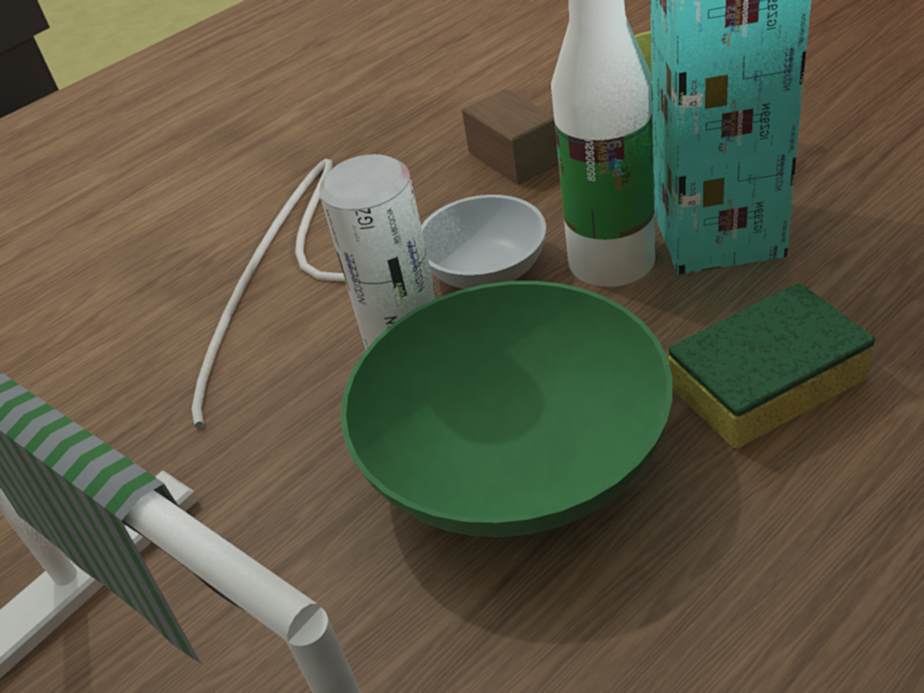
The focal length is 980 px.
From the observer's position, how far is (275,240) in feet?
2.517

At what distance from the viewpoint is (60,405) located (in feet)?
2.176

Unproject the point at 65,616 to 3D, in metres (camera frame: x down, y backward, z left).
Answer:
(0.146, -0.531, 0.214)

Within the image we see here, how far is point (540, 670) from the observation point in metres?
0.471

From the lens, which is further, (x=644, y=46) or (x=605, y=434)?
(x=644, y=46)

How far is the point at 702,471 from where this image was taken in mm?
543

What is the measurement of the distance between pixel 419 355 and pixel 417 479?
0.279 ft

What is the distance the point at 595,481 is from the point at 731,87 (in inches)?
9.54

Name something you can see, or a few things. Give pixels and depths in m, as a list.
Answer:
- sponge (770, 364): 0.549 m

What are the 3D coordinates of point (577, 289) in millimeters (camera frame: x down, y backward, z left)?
(-34, -590, -69)

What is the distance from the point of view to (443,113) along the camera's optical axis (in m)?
0.872

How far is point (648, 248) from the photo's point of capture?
660 millimetres

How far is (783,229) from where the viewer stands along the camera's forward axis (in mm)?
646

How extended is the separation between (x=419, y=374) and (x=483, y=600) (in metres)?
0.154

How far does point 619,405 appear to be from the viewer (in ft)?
1.865

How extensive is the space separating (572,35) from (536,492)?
0.262m

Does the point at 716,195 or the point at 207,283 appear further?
the point at 207,283

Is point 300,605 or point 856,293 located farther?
point 856,293
